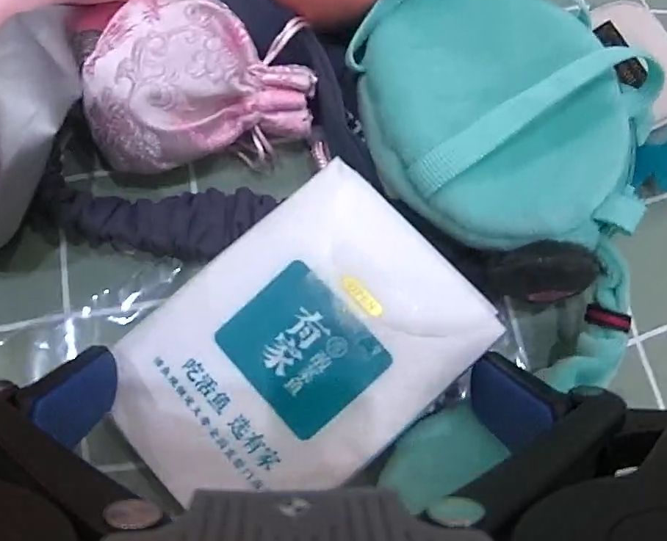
[request] What's the depth of the surface at <366, 310> in this frame? Tell me briefly.
[reply] 14.5 centimetres, roughly.
[request] farther from camera: the surface at <315, 340> or the surface at <227, 145>? Tell me briefly.
[reply] My answer is the surface at <227, 145>.
[request] How long would a straight line from the surface at <227, 145> to the surface at <315, 340> be? Tell me briefly.
[reply] Looks like 6.8 centimetres.
[request] What's the range from the camera to the surface at <134, 205>? Tell me briefly.
[reply] The camera is 16.3 centimetres from the surface at <134, 205>.
